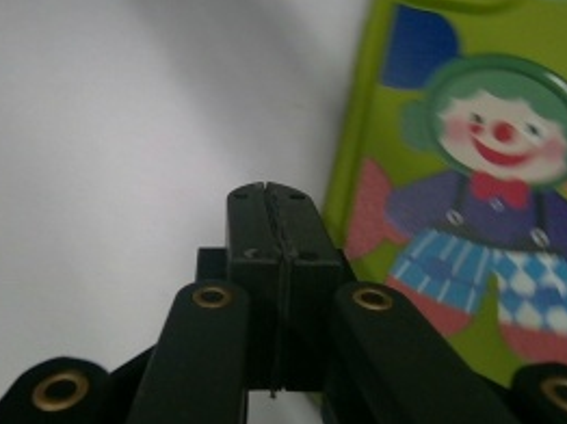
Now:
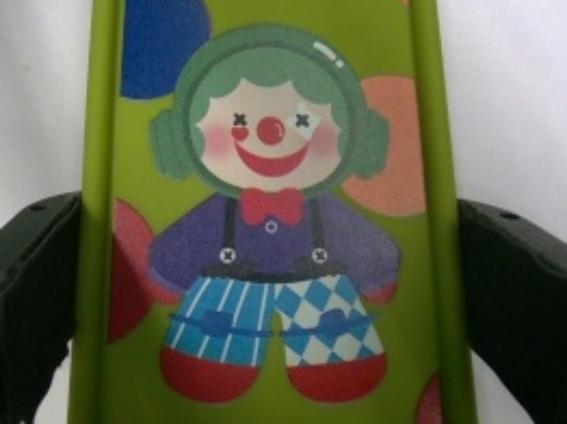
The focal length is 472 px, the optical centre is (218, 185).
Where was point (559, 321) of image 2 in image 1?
on the gripper
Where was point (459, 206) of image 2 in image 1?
on the gripper
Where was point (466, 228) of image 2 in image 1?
on the gripper
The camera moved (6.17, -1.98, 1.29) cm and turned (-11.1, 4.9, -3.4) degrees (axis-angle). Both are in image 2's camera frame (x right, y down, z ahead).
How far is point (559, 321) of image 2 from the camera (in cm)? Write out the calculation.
In image 1: it moves with the camera, so can't triangulate
Depth ~ 6.0 cm
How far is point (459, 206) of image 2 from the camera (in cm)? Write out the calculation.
In image 1: it moves with the camera, so can't triangulate
Depth ~ 8.1 cm
